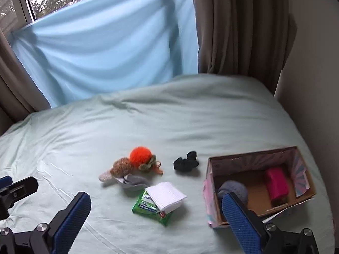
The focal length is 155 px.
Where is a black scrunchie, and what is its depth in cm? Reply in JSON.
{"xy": [185, 164], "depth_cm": 46.5}
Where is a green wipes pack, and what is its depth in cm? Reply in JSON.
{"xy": [151, 208], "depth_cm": 39.8}
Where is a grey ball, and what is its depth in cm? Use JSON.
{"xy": [232, 188], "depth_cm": 34.2}
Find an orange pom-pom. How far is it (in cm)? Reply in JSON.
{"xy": [139, 155], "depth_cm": 47.4}
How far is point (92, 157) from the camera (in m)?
0.569
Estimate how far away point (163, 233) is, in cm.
37.7
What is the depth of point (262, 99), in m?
0.583
